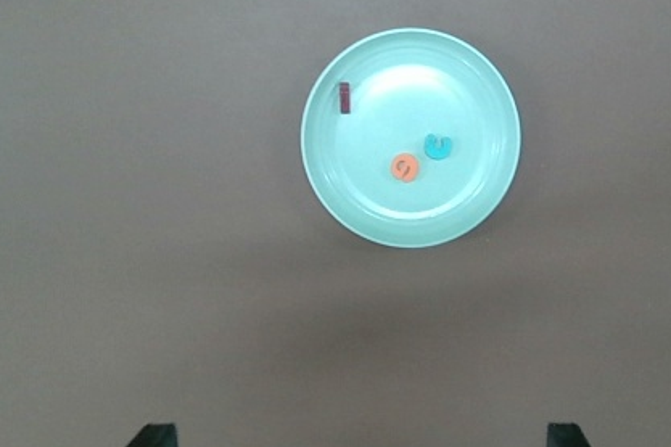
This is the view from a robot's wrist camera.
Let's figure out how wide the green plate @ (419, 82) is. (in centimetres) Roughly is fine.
Approximately 20 centimetres.
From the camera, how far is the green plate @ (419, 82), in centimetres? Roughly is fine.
57 centimetres.
